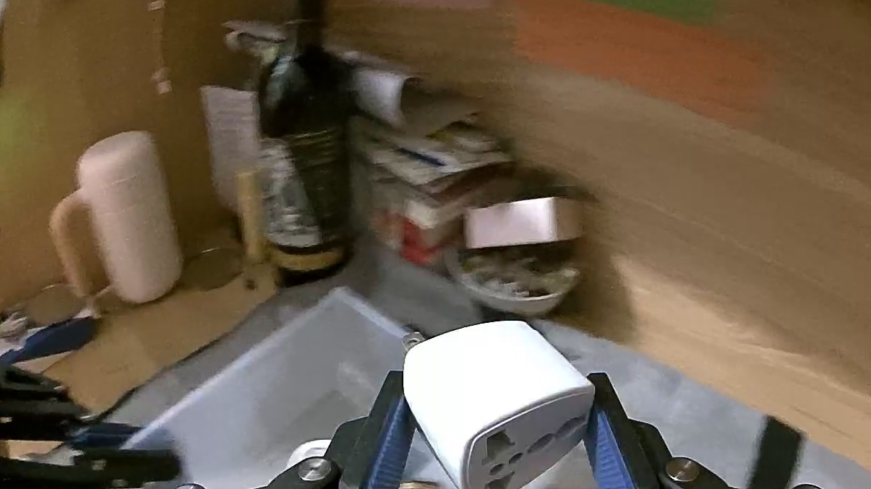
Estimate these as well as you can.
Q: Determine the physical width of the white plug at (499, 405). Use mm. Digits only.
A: 36
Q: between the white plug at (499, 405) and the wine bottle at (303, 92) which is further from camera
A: wine bottle
